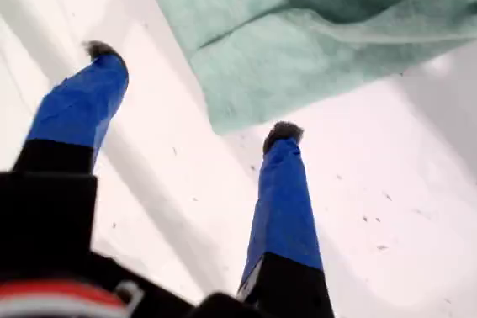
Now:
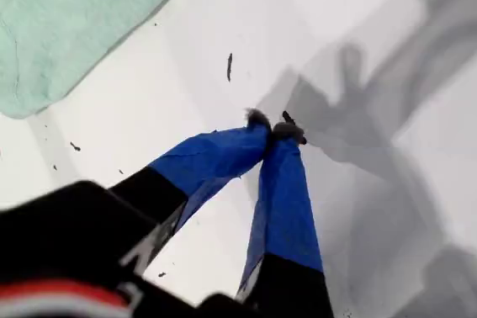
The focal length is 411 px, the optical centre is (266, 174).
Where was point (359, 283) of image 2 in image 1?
out of view
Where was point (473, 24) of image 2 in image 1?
out of view
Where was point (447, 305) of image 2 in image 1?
out of view
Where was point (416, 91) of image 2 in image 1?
out of view
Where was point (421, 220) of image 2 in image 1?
out of view
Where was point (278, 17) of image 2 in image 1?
out of view
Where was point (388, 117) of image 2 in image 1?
out of view
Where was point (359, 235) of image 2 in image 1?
out of view
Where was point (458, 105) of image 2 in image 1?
out of view
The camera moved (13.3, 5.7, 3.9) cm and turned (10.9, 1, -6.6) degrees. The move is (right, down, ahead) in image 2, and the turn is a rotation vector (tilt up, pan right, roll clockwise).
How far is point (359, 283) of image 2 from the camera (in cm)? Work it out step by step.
Match in image 1: out of view, so can't triangulate
Depth: about 16.1 cm
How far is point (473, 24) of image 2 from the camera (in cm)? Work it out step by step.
Match in image 1: out of view, so can't triangulate
Depth: about 11.6 cm
